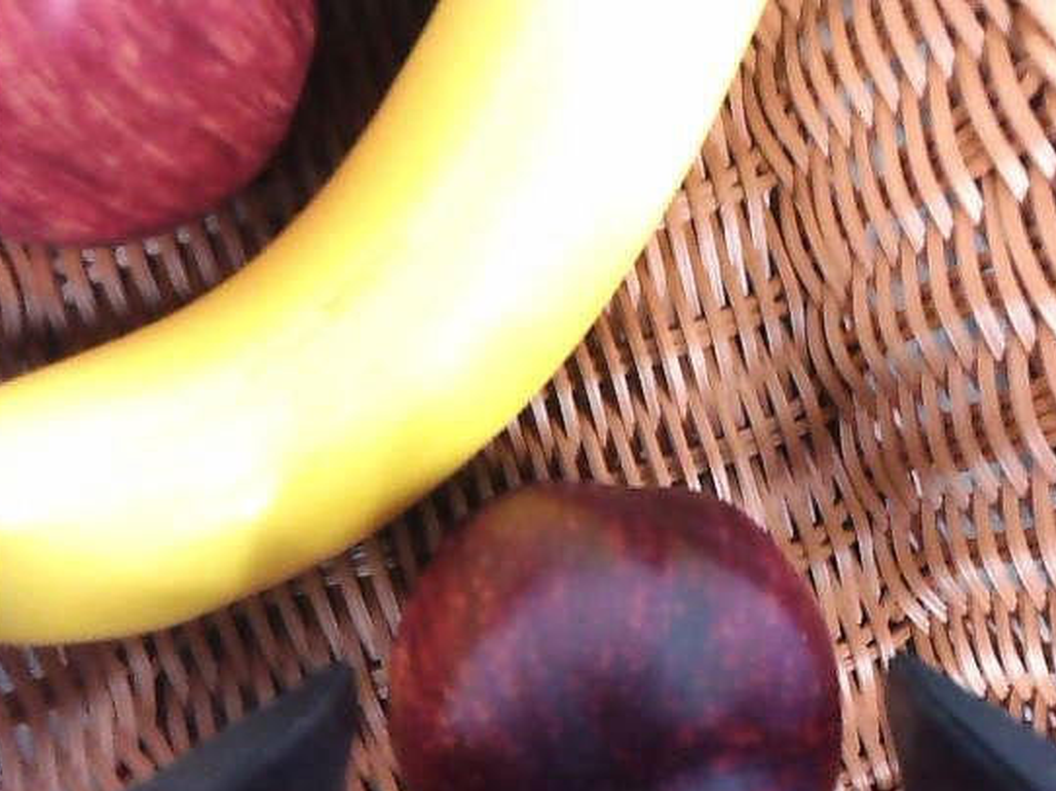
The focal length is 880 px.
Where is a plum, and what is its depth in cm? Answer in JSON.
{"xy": [614, 708], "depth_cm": 9.8}
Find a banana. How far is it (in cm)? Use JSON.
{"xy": [359, 332], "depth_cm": 11.8}
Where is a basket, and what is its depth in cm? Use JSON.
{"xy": [961, 390], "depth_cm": 14.4}
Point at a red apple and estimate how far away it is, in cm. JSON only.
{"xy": [133, 100], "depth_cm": 10.3}
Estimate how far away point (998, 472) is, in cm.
14.2
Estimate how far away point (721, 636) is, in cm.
10.2
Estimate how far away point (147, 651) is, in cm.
15.1
